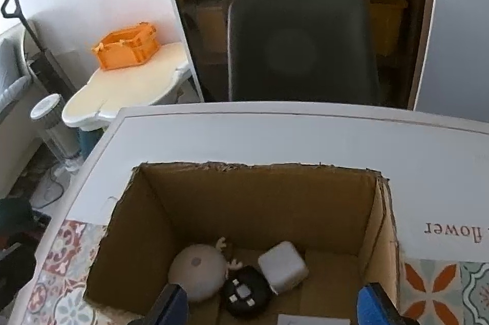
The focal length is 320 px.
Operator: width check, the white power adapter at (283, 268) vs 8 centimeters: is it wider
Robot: no
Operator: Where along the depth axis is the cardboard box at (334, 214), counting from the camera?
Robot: 30.5 centimeters
